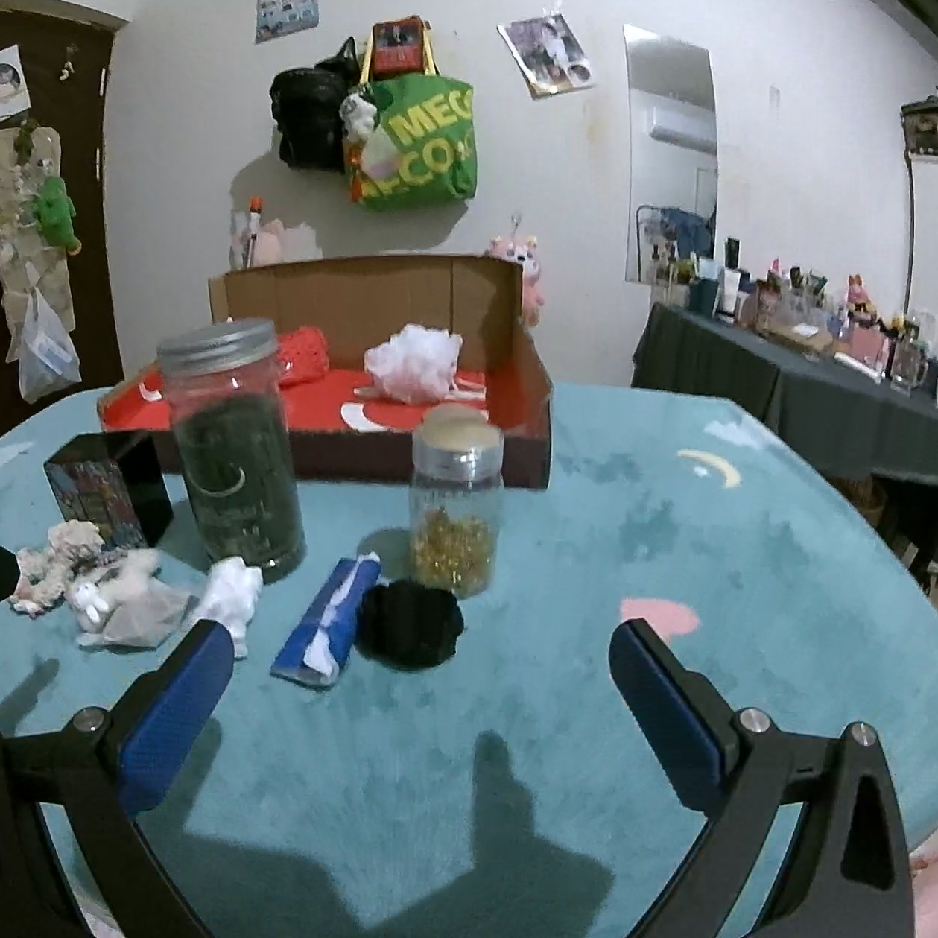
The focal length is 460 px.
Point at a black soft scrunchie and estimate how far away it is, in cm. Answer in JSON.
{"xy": [408, 622], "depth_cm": 17.3}
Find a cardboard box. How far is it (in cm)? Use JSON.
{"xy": [363, 299], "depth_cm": 48.7}
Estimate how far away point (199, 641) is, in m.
0.095
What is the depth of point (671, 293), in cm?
107.4
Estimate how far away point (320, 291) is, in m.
0.486
